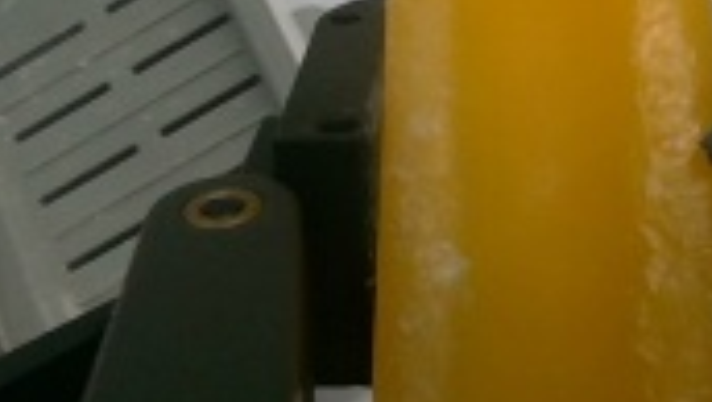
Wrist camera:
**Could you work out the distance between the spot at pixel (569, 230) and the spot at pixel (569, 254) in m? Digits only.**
0.002

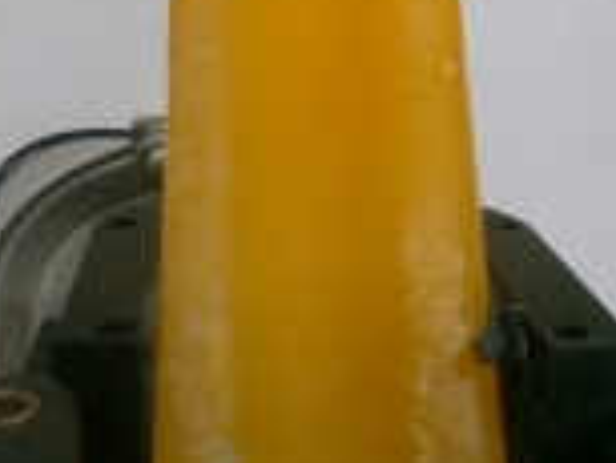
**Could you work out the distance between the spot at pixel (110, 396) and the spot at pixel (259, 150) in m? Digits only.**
0.029

